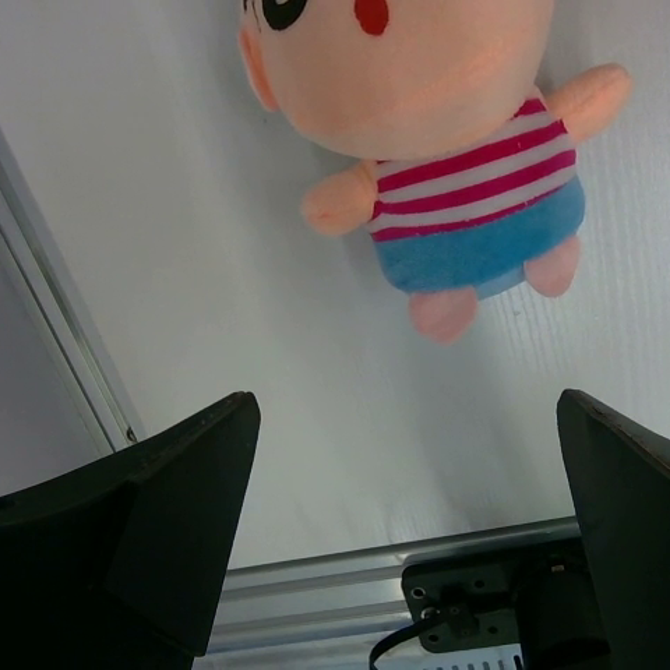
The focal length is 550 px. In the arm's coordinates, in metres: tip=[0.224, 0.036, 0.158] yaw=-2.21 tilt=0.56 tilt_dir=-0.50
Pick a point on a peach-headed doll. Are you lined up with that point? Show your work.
Peach-headed doll: at (465, 191)
Where the gripper would land: (425, 319)
Offset right in the image ≈ 0.015 m
Offset up in the image ≈ 0.052 m
Image right, in the arm's axes = (cos(yaw), sin(yaw)) = (cos(-2.21), sin(-2.21)) = (-0.597, -0.803)
Image up, in the arm's axes = (-sin(yaw), cos(yaw)) = (0.803, -0.597)
Move = offset right · image right + offset up · image up = 0.015 · (-0.597, -0.803) + 0.052 · (0.803, -0.597) = (0.033, -0.043) m
Target = tip + move = (0.224, 0.036) + (0.033, -0.043) = (0.257, -0.007) m
Length of the move = √(0.033² + (-0.043)²) = 0.054 m
Lined up (within 0.02 m)? 0.054 ≥ 0.02, so no
